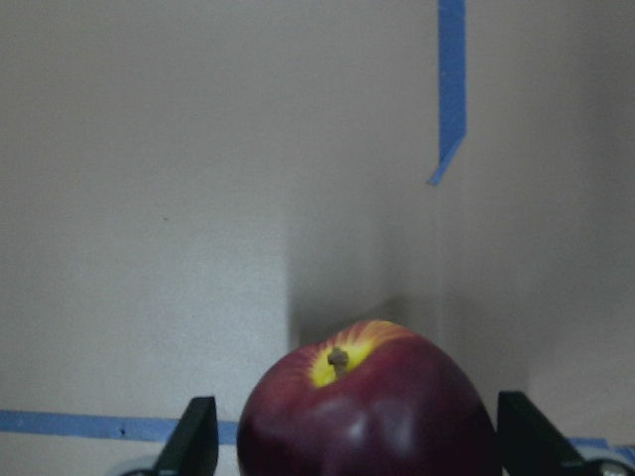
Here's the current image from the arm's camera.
Calculate the gripper-frame translation, excluding approach, that aligns the gripper with the red apple. Answer: Jog 0.1 in right and 0.6 in up.
